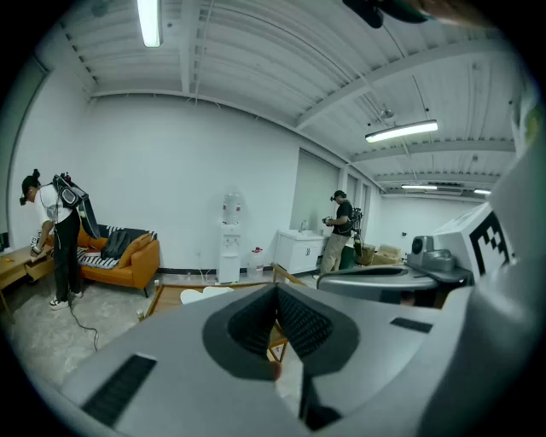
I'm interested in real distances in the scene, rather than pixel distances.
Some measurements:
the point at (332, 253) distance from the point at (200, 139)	2.839 m
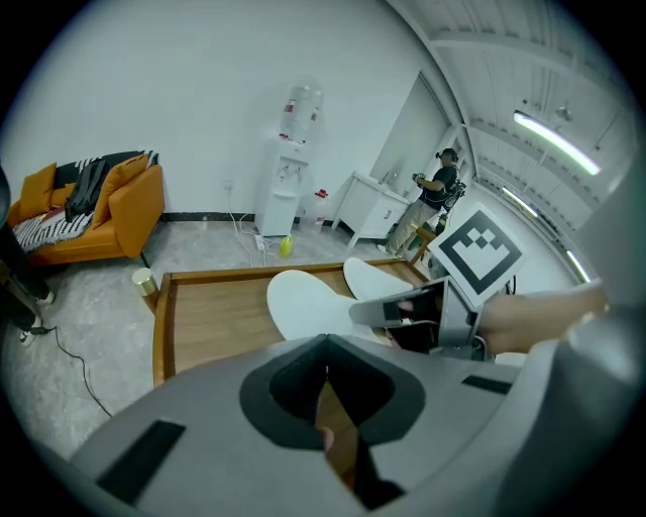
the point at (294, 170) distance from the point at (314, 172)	0.418 m
